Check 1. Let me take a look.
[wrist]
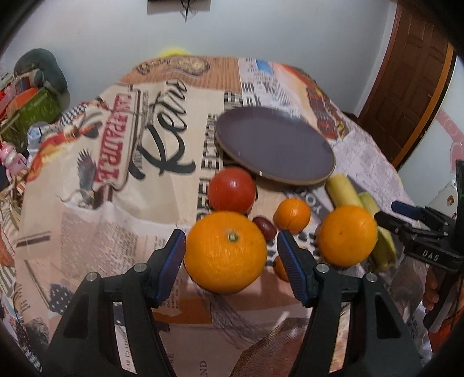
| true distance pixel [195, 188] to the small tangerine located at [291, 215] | 4 inches |
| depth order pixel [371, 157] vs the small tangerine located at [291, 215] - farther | pixel [371, 157] |
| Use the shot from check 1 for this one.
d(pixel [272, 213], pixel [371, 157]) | 12 inches |
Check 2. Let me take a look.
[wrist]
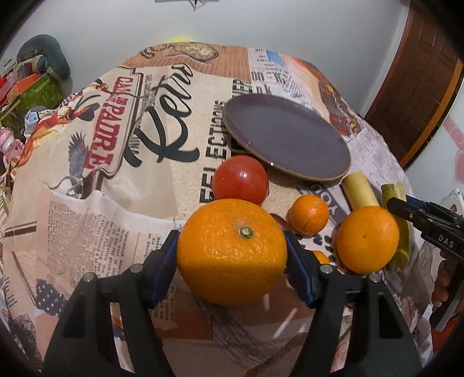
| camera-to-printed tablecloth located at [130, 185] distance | 6 inches |
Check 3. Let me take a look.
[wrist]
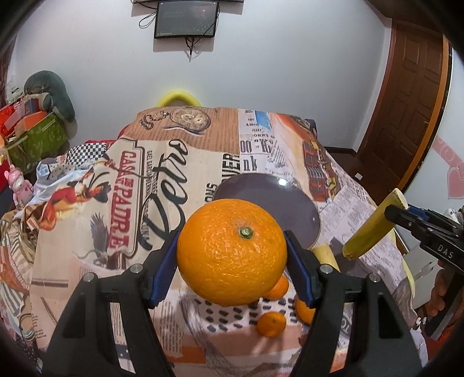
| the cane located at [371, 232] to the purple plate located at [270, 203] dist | 8 inches |
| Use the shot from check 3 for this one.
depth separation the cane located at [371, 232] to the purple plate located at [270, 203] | 6 inches |
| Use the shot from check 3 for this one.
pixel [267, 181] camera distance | 14 inches |
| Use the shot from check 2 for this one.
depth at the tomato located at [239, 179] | 5 inches |
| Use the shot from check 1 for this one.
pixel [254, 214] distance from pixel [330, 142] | 9 inches |
